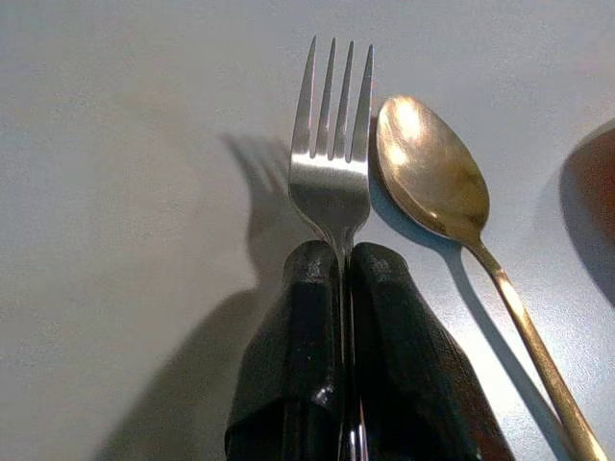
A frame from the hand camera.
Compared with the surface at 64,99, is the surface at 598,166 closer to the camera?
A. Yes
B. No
B. No
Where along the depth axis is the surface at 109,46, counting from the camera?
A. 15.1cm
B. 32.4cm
A. 15.1cm
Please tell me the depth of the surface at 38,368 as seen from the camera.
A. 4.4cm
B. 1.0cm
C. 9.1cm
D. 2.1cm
C. 9.1cm
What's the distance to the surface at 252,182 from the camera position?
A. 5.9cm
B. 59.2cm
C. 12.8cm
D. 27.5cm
C. 12.8cm
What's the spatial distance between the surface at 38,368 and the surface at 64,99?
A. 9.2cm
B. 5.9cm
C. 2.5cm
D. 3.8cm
A. 9.2cm
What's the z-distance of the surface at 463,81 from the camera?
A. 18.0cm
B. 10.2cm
A. 18.0cm
